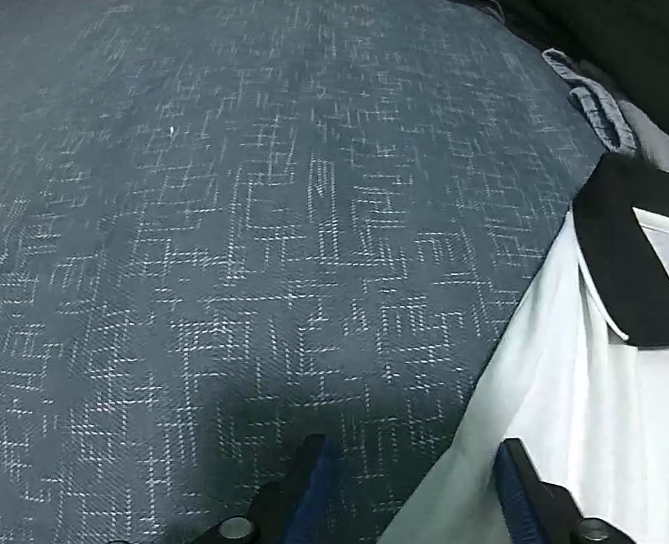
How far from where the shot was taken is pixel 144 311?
13.7 centimetres

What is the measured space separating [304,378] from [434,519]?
0.190 ft

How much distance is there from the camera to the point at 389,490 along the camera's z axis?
113 mm

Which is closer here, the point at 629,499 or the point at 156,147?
the point at 629,499

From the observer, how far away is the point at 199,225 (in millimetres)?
159

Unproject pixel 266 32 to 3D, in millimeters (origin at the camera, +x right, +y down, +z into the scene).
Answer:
(-50, -157, 249)

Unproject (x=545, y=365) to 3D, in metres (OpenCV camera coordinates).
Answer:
(0.073, 0.032, 0.135)

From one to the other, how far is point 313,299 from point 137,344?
62mm

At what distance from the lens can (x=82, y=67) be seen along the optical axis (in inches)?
8.60

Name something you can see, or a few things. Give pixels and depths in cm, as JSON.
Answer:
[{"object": "blue bed cover", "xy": [203, 218], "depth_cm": 16.1}]

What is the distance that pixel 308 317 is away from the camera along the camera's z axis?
0.466 ft

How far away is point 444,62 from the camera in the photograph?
26.0cm

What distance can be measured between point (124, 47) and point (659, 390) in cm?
35.1

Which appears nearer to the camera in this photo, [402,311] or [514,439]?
[514,439]

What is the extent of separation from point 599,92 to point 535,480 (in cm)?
30.0

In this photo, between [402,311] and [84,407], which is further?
[402,311]

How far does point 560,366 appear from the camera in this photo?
135mm

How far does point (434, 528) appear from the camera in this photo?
0.10 metres
